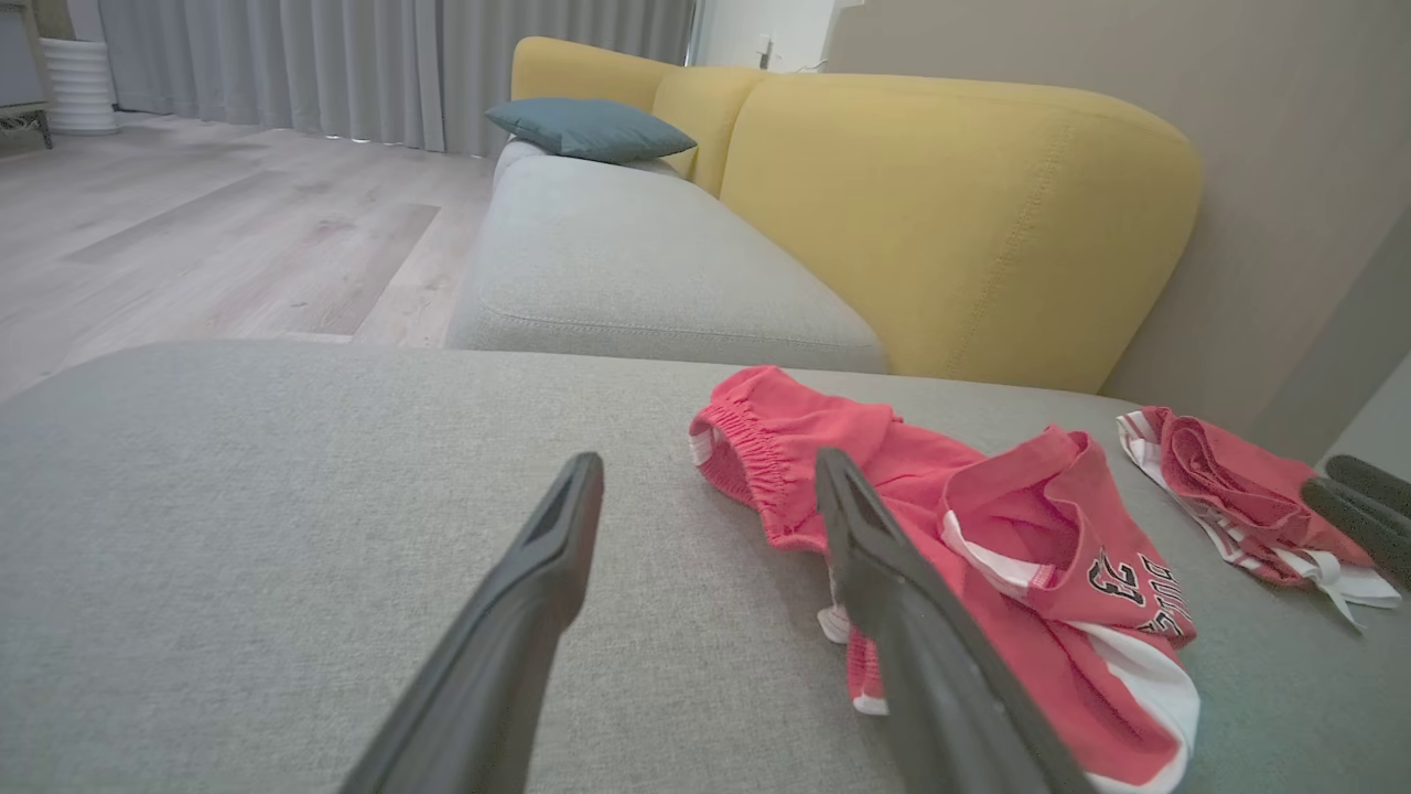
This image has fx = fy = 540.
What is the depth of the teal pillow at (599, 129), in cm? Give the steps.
Real size ~ 65.5 cm
Endpoints: (486, 112), (696, 145)
Size in pixels = sqrt((696 - 486)**2 + (145 - 112)**2) = 213 px
Depth = focal length * real size / size in pixels = 540 * 65.5 / 213 = 166.1 cm
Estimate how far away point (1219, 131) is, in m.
0.66
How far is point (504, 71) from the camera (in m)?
3.06
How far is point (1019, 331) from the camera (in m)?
0.68
